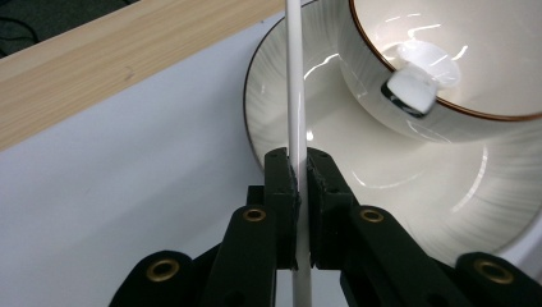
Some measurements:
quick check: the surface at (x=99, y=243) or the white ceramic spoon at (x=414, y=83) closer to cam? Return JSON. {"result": "white ceramic spoon at (x=414, y=83)"}
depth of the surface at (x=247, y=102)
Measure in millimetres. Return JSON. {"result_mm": 156}
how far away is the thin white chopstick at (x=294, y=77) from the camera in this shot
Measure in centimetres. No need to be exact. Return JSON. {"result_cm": 10}
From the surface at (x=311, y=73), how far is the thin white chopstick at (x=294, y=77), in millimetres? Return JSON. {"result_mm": 98}
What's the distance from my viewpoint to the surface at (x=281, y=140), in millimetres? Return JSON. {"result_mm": 171}
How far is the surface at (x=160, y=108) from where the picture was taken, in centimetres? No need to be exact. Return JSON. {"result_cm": 19}
